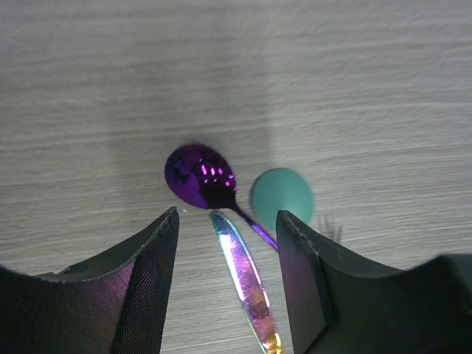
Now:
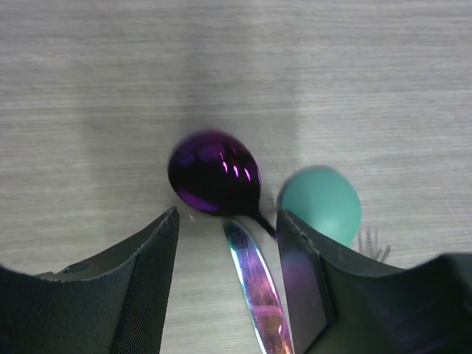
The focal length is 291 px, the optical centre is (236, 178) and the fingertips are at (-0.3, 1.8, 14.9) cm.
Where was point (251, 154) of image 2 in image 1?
[227, 161]
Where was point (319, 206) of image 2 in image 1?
[282, 199]
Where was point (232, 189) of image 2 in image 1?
[215, 188]
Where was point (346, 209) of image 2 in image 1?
[302, 201]
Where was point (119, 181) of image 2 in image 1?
[130, 186]
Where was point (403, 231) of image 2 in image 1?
[354, 216]
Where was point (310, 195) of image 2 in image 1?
[274, 190]
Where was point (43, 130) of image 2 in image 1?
[74, 151]
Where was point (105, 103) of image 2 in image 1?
[119, 129]
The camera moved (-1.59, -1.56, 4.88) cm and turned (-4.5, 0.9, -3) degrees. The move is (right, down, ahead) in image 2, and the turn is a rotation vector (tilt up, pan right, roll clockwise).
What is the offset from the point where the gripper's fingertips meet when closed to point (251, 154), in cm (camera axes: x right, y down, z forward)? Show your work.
In image 1: (227, 161)
Lens distortion: small
Corrected for the turn = (227, 161) rotated by (4.5, -0.9, 3) degrees = (224, 137)
Shift in x = 224 − 251 = -27 px
Pixels from centre = 224 − 236 = -12 px
Depth = (focal length × move right − pixels from centre × move ahead) ÷ shift = (291 × (-1.59) − (-12) × 4.88) ÷ (-27) = (-462.69 − (-58.56)) ÷ (-27) = -404.13 ÷ (-27) = 15.0 cm
Right of the camera = (x − centre x) × depth ÷ focal length = (251 − 236) × 15.0 ÷ 291 = 0.8 cm
Down from the camera = (y − centre y) × depth ÷ focal length = (154 − 178) × 15.0 ÷ 291 = -1.2 cm
Offset = (right, down, depth) − fingertips = (0.8, -1.2, 15.0) − (-0.3, 1.8, 14.9) = (1.1, -3.0, 0.1) cm
Between the fingers? no
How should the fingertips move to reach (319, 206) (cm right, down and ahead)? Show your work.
In image 1: (282, 199)
Lens distortion: small
Corrected for the turn = (282, 199) rotated by (4.5, -0.9, 3) degrees = (277, 178)
Shift in x = 277 − 319 = -42 px
Pixels from centre = 277 − 236 = 41 px
Depth = (focal length × move right − pixels from centre × move ahead) ÷ shift = (291 × (-1.59) − 41 × 4.88) ÷ (-42) = (-462.69 − 200.08) ÷ (-42) = -662.77 ÷ (-42) = 15.8 cm
Right of the camera = (x − centre x) × depth ÷ focal length = (319 − 236) × 15.8 ÷ 291 = 4.5 cm
Down from the camera = (y − centre y) × depth ÷ focal length = (206 − 178) × 15.8 ÷ 291 = 1.5 cm
Offset = (right, down, depth) − fingertips = (4.5, 1.5, 15.8) − (-0.3, 1.8, 14.9) = (4.8, -0.3, 0.9) cm
Between the fingers? maybe
